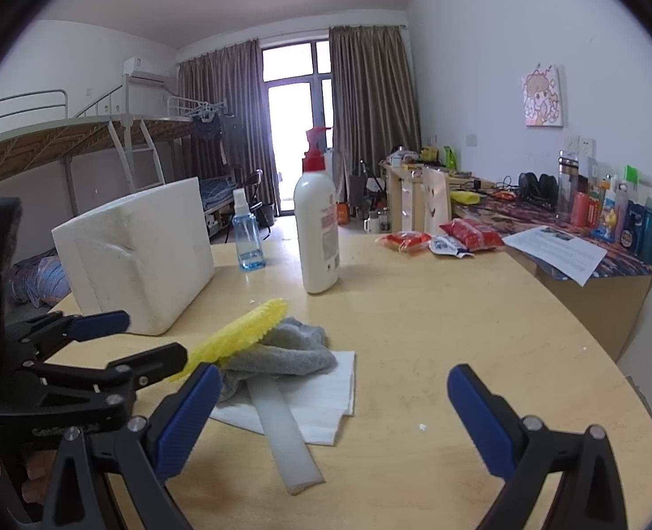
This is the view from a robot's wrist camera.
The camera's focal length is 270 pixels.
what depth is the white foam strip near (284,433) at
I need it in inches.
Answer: 6.0 in
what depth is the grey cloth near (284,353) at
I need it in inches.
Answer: 7.6 in
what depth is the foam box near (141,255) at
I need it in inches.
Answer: 9.5 in
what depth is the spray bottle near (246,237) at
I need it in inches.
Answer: 15.9 in
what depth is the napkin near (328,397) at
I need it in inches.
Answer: 7.2 in
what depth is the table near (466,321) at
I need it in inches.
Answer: 10.2 in
